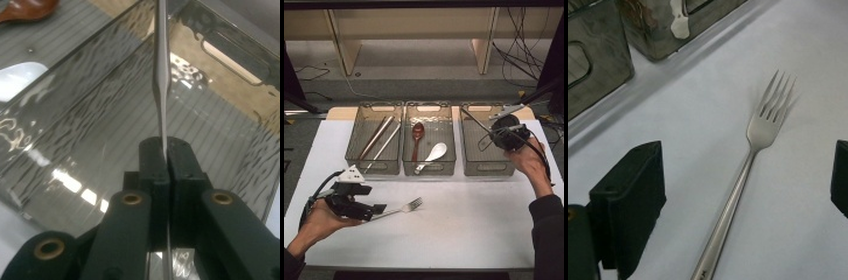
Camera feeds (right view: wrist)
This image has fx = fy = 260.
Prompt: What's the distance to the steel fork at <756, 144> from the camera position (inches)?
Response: 8.0

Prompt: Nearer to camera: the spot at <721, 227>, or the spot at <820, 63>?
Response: spot at <721, 227>

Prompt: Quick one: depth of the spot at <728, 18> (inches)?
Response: 10.4

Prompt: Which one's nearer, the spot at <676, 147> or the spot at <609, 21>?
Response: spot at <609, 21>

